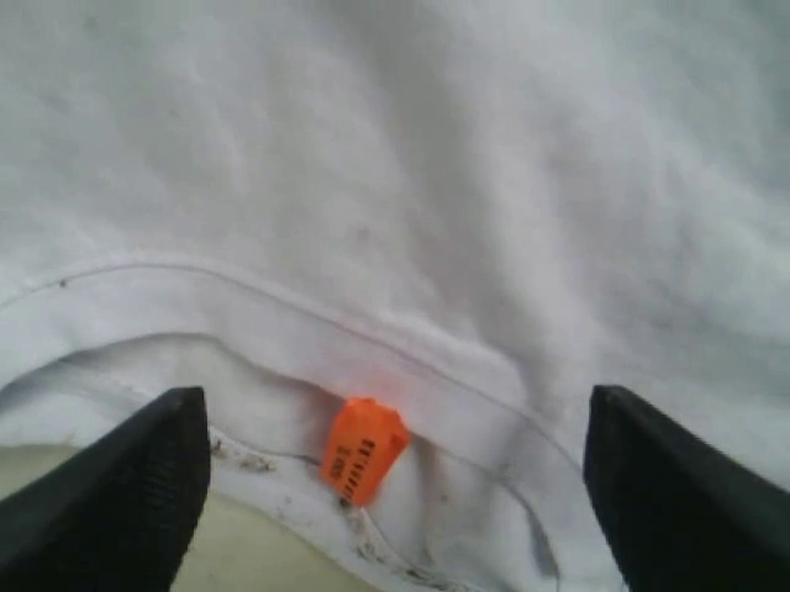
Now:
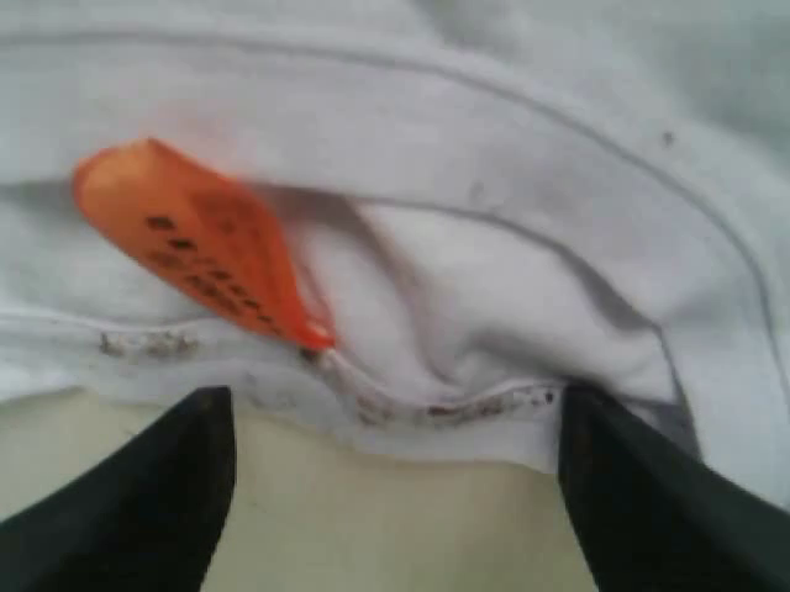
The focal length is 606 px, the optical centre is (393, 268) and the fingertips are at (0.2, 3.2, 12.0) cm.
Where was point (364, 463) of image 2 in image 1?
[335, 575]
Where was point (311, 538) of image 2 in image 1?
out of view
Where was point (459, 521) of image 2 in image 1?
out of view
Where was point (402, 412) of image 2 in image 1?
[390, 563]
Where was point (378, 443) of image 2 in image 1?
[358, 567]
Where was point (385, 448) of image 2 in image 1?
[361, 572]
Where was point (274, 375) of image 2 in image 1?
[308, 504]
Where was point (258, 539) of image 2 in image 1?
out of view
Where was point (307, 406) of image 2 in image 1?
[320, 530]
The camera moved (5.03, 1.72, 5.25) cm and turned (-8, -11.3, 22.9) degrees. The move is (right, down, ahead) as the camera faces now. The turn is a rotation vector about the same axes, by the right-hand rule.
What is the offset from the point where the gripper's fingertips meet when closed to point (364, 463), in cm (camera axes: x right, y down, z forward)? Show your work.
In image 1: (335, 575)
Lens distortion: small
Without the rotation = (335, 575) rotated by (8, 11.3, -22.9) degrees = (555, 457)
Disparity in x = 555 - 364 = 191 px
Pixels from centre = 555 - 393 = 162 px
Depth = (focal length * move right - pixels from centre * move ahead) / disparity = (606 * 5.03 - 162 * 5.25) / 191 = (3048.18 - 850.5) / 191 = 2197.68 / 191 = 11.5 cm
Right of the camera = (x - centre x) * depth / focal length = (364 - 393) * 11.5 / 606 = -0.6 cm
Down from the camera = (y - centre y) * depth / focal length = (463 - 268) * 11.5 / 606 = 3.7 cm
Offset = (right, down, depth) - fingertips = (-0.6, 3.7, 11.5) - (0.2, 3.2, 12.0) = (-0.8, 0.5, -0.5) cm
Would closing now pinch that exact spot? yes
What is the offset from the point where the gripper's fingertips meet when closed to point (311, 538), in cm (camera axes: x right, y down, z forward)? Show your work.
In image 1: out of view, so can't triangulate
Depth by eye ~ 13.9 cm
Right of the camera = (x - centre x) * depth / focal length = (311 - 393) * 13.9 / 606 = -1.9 cm
Down from the camera = (y - centre y) * depth / focal length = (538 - 268) * 13.9 / 606 = 6.2 cm
Offset = (right, down, depth) - fingertips = (-1.9, 6.2, 13.9) - (0.2, 3.2, 12.0) = (-2.1, 3.0, 1.9) cm
Would closing now pinch that exact spot? no
